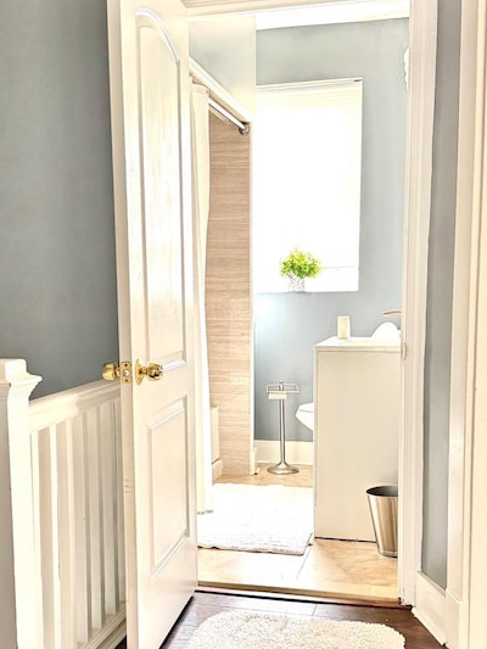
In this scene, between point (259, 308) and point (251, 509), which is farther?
point (259, 308)

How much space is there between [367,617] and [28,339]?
1.70 m

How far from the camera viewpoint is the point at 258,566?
316cm

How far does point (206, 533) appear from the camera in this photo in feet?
11.8

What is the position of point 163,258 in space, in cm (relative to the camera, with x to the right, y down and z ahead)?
(-26, -21, 246)

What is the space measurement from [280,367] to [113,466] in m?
2.66

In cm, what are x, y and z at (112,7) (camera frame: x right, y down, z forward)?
(-36, -86, 211)

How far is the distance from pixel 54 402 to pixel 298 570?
4.93 feet

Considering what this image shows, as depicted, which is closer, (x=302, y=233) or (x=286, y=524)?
(x=286, y=524)

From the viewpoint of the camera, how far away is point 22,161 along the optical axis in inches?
117

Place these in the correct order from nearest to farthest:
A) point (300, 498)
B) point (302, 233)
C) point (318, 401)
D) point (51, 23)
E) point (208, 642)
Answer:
point (208, 642), point (51, 23), point (318, 401), point (300, 498), point (302, 233)

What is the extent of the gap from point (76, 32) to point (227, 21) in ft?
5.07

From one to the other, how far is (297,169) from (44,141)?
2492mm

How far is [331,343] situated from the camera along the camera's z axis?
3.58 m

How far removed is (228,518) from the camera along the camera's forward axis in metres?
3.88

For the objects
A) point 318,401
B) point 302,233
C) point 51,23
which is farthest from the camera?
point 302,233

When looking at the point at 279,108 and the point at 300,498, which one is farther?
the point at 279,108

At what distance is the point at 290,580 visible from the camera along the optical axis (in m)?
2.99

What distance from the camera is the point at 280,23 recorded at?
5023mm

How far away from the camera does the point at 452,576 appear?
2.40 m

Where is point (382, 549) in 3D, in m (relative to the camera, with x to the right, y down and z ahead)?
(0.63, 1.02, 3.29)

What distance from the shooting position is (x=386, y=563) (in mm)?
3207

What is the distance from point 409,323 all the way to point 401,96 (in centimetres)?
264
